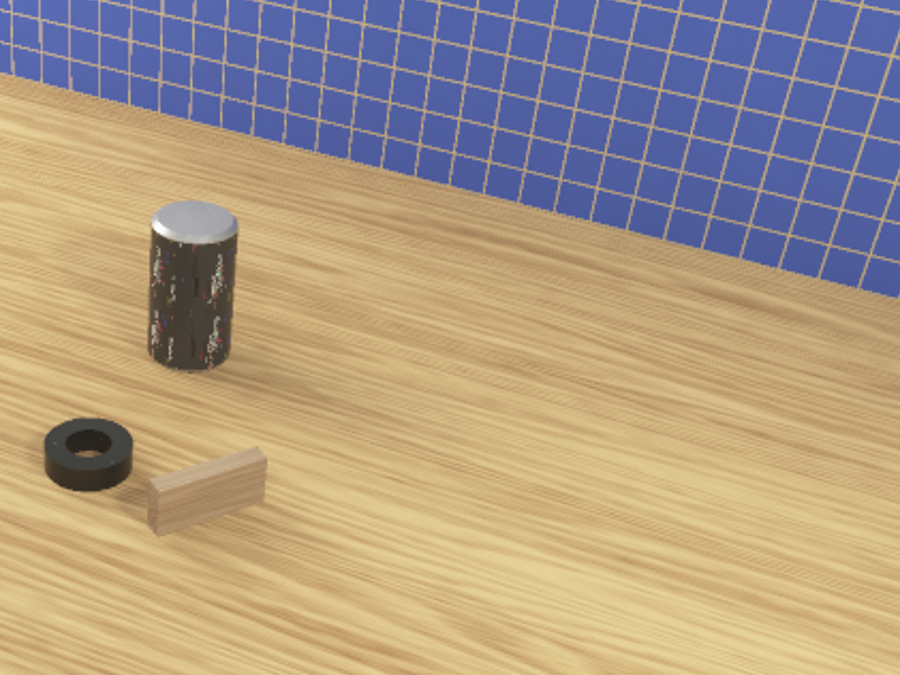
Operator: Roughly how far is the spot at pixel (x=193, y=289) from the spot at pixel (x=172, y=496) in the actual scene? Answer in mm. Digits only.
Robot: 195
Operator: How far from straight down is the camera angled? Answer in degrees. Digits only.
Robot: 59
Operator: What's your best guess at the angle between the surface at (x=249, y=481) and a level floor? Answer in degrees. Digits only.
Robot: 90
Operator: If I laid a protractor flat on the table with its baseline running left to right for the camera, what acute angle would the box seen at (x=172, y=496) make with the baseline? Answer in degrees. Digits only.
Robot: 38
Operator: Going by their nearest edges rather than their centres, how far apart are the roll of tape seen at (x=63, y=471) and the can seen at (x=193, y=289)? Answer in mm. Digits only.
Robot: 101
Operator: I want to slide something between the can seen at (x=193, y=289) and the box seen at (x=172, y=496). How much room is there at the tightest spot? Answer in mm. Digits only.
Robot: 147
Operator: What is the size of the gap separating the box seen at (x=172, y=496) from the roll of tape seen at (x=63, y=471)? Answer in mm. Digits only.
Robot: 47
